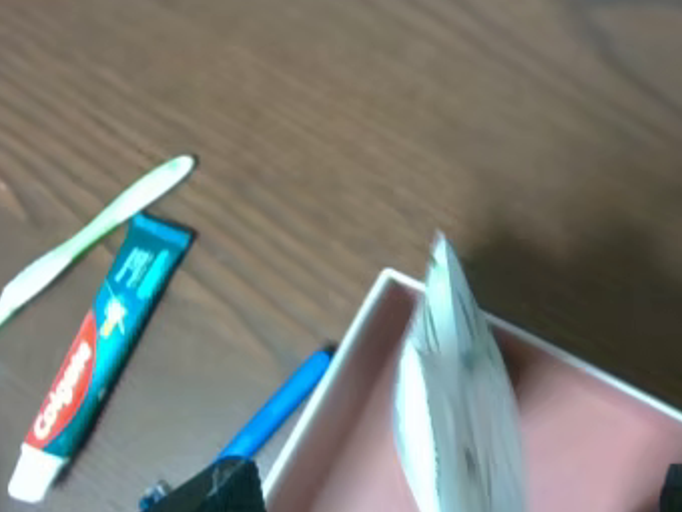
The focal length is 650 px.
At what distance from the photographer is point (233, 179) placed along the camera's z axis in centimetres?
36.1

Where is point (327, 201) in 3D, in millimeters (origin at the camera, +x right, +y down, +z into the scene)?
(-5, -28, 347)

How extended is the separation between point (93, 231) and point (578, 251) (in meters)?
0.252

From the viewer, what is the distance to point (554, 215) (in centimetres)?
31.8

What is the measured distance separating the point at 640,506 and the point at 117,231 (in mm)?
299

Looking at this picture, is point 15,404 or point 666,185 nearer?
point 666,185

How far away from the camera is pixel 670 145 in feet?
1.026

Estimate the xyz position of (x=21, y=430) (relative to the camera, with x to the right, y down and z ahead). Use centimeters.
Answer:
(-15.9, 8.9, 35.7)

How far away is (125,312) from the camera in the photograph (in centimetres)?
34.2

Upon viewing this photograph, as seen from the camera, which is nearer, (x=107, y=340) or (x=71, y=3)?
(x=107, y=340)

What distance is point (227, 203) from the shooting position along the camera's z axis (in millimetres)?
359

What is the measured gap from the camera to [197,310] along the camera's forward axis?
350 millimetres

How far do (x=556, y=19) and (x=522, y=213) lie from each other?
0.111m

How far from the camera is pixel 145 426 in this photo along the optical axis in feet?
1.125

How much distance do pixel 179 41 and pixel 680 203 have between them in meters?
0.287

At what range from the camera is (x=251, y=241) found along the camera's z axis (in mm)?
351

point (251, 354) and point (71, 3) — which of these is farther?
point (71, 3)

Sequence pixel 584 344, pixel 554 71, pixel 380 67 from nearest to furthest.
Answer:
pixel 584 344
pixel 554 71
pixel 380 67

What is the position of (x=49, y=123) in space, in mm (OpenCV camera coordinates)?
(-158, -73, 393)

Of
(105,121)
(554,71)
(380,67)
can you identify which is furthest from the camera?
(105,121)

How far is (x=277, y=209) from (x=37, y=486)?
0.174m

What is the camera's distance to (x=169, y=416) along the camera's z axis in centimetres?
34.1
